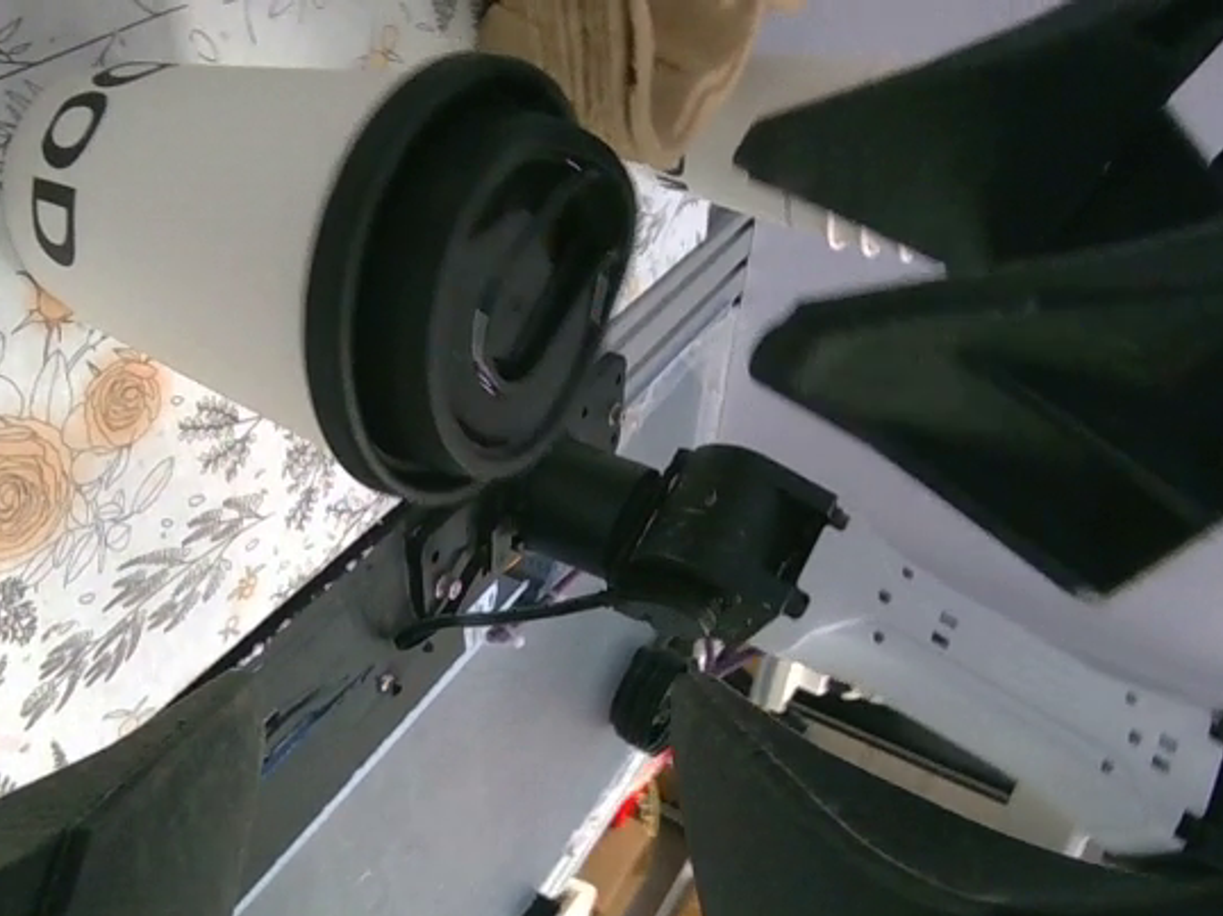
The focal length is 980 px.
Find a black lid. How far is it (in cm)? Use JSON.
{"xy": [476, 228], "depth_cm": 17.3}
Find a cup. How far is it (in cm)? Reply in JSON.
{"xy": [342, 237], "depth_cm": 16.4}
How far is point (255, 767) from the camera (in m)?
0.14
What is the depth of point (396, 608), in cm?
45.4
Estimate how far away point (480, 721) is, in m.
0.59
